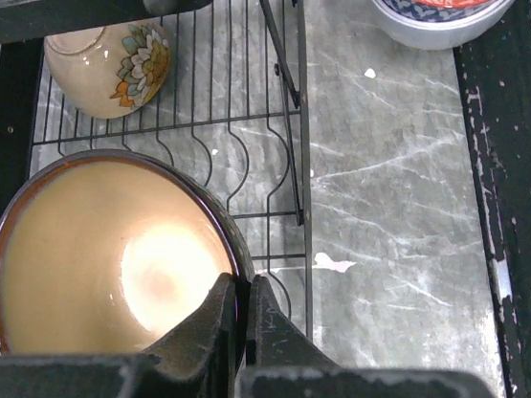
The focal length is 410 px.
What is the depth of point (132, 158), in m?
0.147
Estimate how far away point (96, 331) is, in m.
0.187
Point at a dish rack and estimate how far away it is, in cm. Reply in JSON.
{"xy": [222, 123], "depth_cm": 39.9}
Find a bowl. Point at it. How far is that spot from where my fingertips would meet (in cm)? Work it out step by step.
Where the fingertips would meet: pixel (247, 280), depth ≈ 14.9 cm
Bowl: pixel (428, 26), depth ≈ 30.1 cm
Ahead = object depth − fingertip depth = 30.1 − 14.9 = 15.2 cm
Right of the fingertips ≈ 12.6 cm
Down from the fingertips ≈ -16.9 cm
Distance = √(ahead² + right² + down²) = √(15.2² + 12.6² + (-16.9)²) = 26.0 cm
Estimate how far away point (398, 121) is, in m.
0.362
